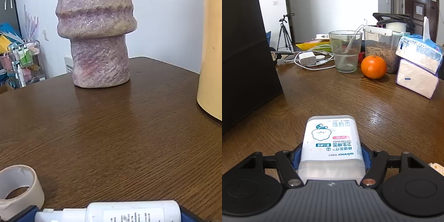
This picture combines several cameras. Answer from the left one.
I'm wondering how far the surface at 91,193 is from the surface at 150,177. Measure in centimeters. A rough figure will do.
6 cm.
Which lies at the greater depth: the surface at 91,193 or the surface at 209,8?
The surface at 209,8.
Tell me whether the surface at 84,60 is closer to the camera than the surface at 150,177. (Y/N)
N.
